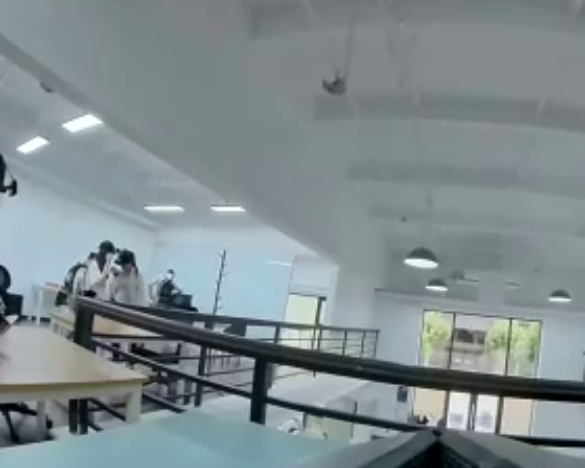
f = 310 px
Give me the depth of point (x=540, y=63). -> 2277 millimeters
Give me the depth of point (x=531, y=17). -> 1764 millimeters
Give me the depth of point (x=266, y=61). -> 3427 millimeters
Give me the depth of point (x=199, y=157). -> 2996 millimeters
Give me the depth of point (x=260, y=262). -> 6167 millimeters
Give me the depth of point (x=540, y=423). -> 4579 millimeters
